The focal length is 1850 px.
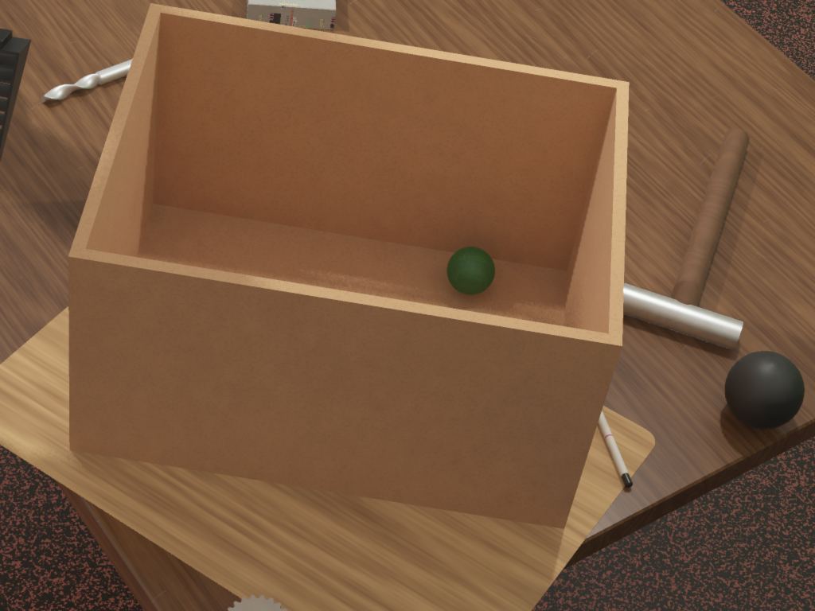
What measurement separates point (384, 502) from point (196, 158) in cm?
36.4

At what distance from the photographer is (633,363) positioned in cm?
162.0

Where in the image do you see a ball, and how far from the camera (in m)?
[470, 270], 1.616 m

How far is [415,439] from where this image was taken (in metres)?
1.424

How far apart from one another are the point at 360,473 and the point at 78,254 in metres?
0.295

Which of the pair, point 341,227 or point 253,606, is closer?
point 253,606

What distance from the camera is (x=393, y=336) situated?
4.405ft

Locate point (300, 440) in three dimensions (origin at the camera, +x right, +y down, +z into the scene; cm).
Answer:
(-8.3, 10.5, 143.8)

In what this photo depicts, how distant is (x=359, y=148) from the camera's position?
63.09 inches

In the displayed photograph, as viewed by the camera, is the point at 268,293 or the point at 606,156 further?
the point at 606,156

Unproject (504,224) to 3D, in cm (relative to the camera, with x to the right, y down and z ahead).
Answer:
(8.6, -7.2, 165.0)

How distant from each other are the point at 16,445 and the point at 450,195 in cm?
43.6

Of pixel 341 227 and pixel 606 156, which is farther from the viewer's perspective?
pixel 341 227

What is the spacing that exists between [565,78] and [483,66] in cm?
6.8

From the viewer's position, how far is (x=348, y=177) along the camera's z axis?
5.340 feet

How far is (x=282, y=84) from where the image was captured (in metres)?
1.560

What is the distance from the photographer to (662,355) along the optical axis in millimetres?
1631

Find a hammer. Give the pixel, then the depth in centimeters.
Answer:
(698,261), 168.3 centimeters

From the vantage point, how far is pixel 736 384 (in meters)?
1.554
